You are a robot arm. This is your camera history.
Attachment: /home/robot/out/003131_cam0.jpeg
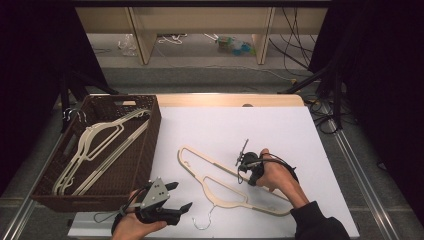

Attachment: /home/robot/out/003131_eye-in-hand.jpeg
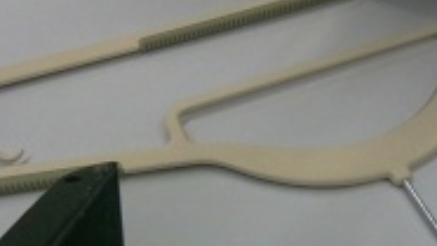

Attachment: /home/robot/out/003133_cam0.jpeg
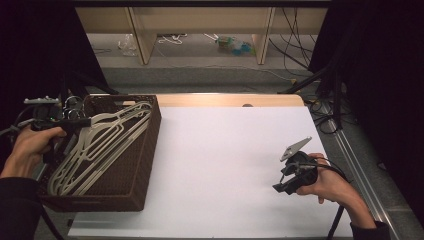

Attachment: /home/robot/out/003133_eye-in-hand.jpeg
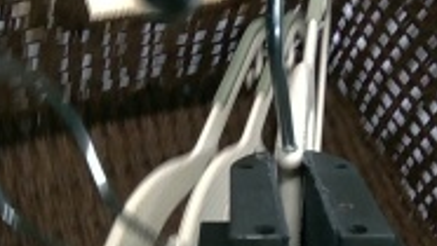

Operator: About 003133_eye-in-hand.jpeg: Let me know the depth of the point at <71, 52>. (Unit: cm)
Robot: 27.6 centimeters
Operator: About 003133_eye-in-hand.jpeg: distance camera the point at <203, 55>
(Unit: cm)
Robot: 31.6 centimeters
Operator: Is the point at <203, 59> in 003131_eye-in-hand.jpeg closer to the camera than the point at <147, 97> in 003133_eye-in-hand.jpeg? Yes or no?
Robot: Yes
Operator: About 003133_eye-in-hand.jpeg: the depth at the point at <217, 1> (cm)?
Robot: 28.9 centimeters
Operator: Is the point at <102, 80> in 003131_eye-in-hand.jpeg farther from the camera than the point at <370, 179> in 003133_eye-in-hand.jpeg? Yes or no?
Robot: No
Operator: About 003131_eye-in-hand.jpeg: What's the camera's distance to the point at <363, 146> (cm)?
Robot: 20.8 centimeters
